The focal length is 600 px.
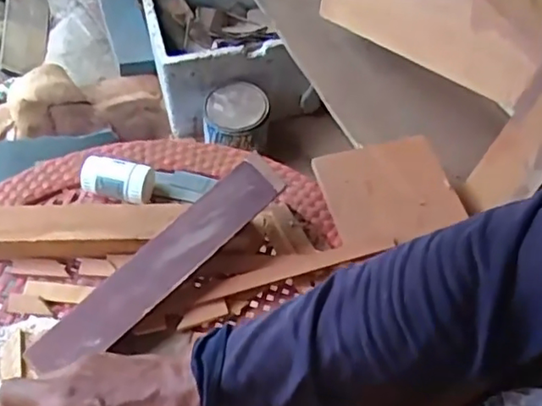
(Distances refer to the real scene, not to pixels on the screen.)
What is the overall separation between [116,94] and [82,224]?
112.0cm

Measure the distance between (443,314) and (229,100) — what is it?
1.179 meters

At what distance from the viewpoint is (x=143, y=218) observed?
670mm

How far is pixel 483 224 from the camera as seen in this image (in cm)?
37.5

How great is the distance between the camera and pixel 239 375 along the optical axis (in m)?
0.415

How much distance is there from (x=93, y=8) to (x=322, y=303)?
164.2 cm

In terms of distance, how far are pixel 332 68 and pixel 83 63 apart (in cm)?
101.1

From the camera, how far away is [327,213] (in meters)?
0.722

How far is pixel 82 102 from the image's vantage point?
5.251 feet

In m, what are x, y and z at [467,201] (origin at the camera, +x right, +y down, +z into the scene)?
(0.238, -0.002, 0.731)

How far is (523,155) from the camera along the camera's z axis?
2.098 feet

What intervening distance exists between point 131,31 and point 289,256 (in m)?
1.307

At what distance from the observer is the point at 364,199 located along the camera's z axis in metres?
0.718

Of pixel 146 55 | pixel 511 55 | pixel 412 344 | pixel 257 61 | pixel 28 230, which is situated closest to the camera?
pixel 412 344

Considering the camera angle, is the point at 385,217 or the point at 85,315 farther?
the point at 385,217

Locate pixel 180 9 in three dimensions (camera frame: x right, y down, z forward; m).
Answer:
(-0.240, -0.516, 1.610)

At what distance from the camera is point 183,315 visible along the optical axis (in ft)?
2.112

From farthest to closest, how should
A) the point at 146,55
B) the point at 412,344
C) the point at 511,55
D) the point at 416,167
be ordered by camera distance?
1. the point at 146,55
2. the point at 416,167
3. the point at 511,55
4. the point at 412,344

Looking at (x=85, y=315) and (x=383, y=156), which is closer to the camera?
(x=85, y=315)

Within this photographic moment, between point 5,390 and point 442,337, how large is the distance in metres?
0.324

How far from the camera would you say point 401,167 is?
75.3 centimetres

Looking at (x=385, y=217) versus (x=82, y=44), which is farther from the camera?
(x=82, y=44)

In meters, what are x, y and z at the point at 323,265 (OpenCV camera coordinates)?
(0.058, 0.069, 0.666)
